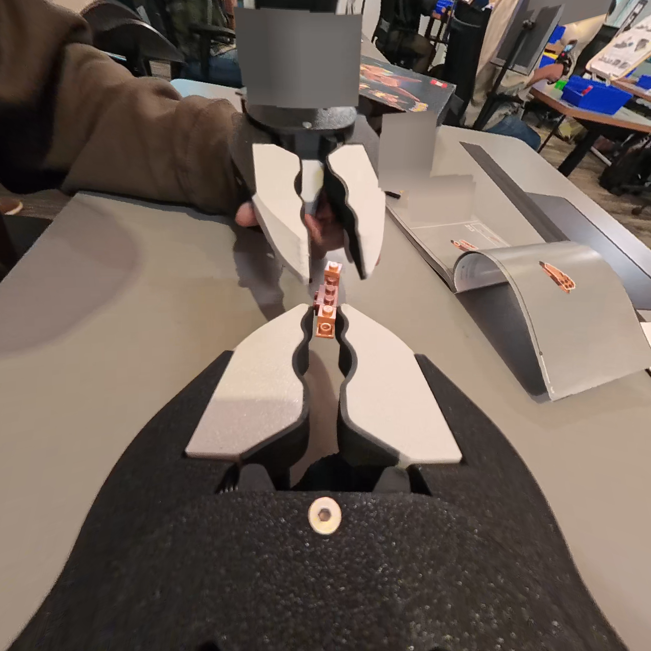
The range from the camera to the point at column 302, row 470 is 6.5 in.
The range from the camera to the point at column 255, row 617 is 1.5 in.
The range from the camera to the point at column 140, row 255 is 9.6 in.
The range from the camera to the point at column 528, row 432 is 8.0 in.
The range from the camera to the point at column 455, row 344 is 9.5 in.
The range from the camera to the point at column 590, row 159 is 140.9 in.
